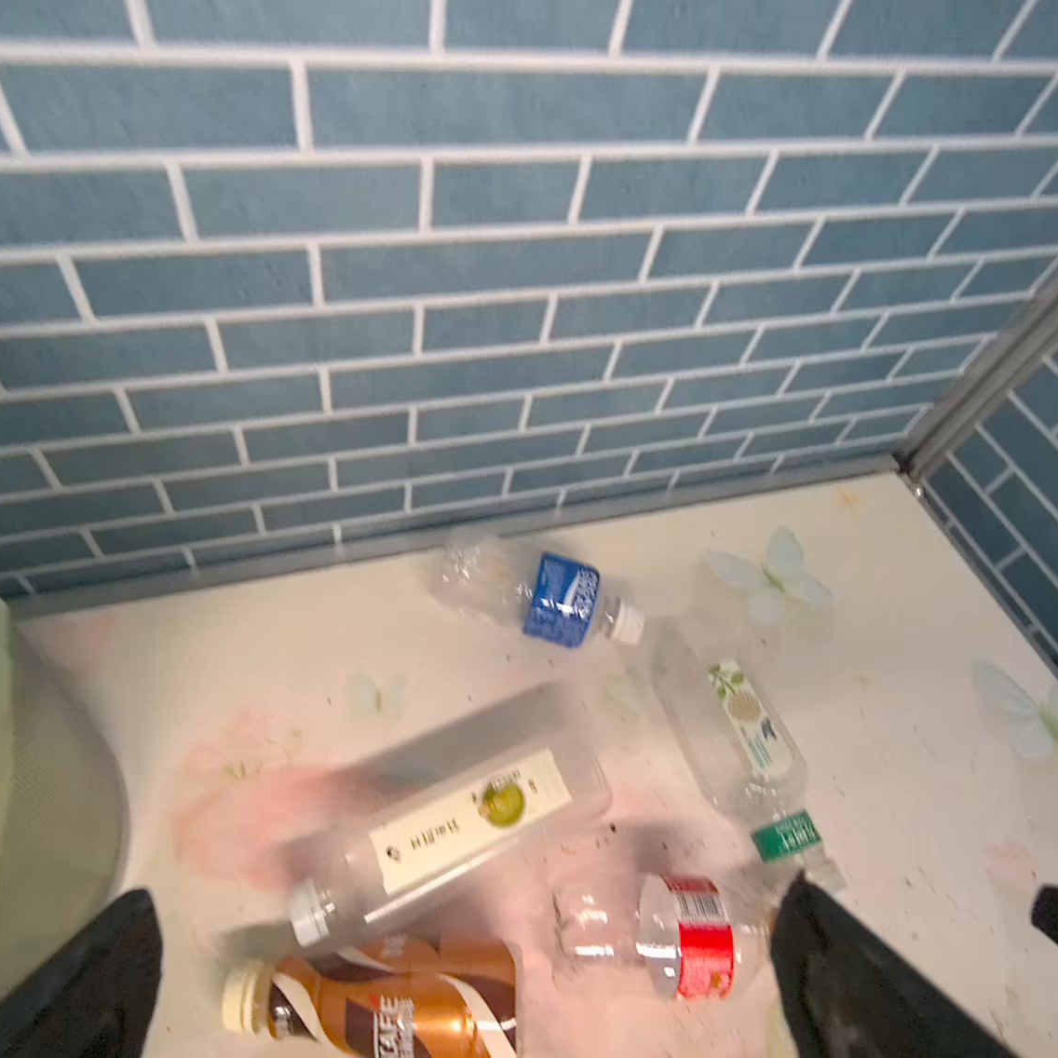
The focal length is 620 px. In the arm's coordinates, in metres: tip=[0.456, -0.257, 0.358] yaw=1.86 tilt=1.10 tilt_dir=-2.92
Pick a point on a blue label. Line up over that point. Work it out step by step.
Blue label: pixel (564, 590)
Going straight down, the gripper lands at: (383, 1008)
Error right in the image ≈ 0.119 m
Error up in the image ≈ 0.241 m
Image right, in the arm's axes = (cos(yaw), sin(yaw)) = (cos(1.86), sin(1.86)) = (-0.285, 0.958)
Image up, in the arm's axes = (-sin(yaw), cos(yaw)) = (-0.958, -0.285)
Move = error right × image right + error up × image up = 0.119 × (-0.285, 0.958) + 0.241 × (-0.958, -0.285) = (-0.265, 0.045) m
Target = tip + move = (0.456, -0.257) + (-0.265, 0.045) = (0.191, -0.212) m
Distance to move = √((-0.265)² + 0.045²) = 0.269 m
Lined up to begin with (within 0.02 m)? 0.269 ≥ 0.02, so no
